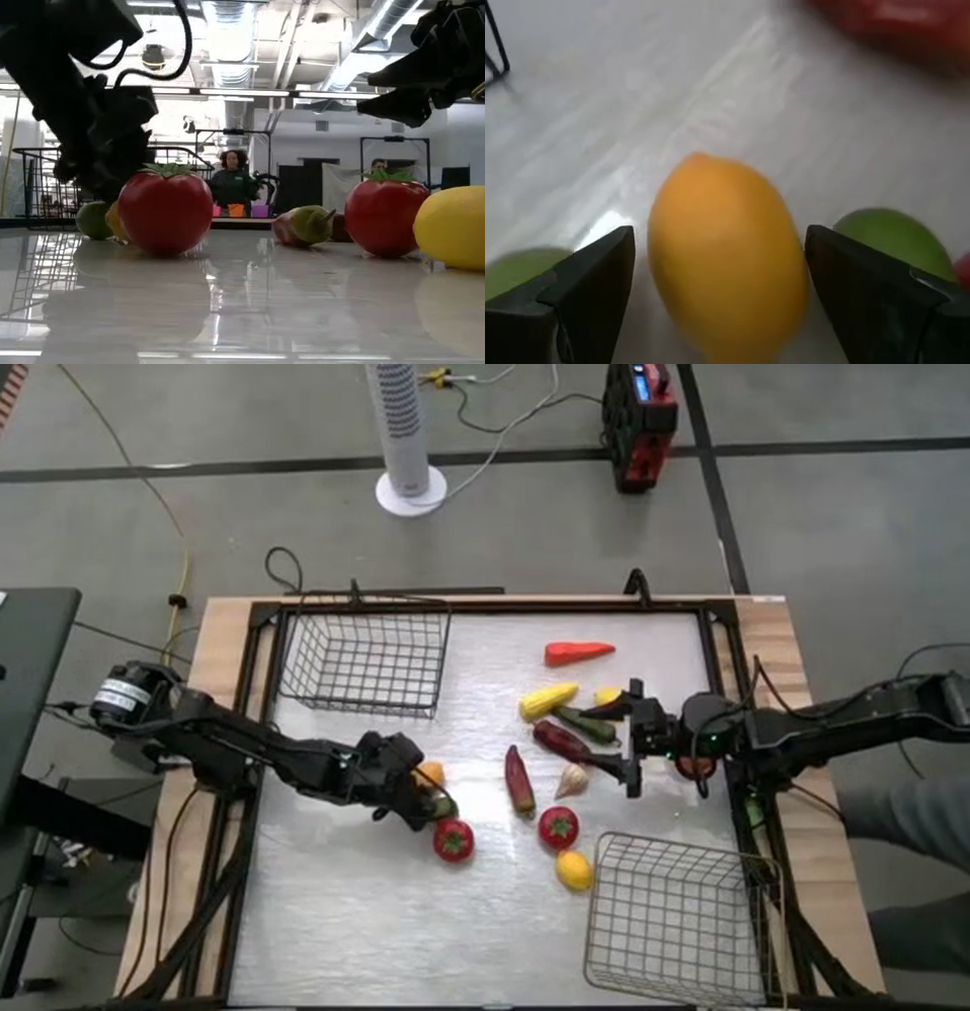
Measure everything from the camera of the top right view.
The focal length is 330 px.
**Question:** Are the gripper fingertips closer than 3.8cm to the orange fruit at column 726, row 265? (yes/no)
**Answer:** Yes.

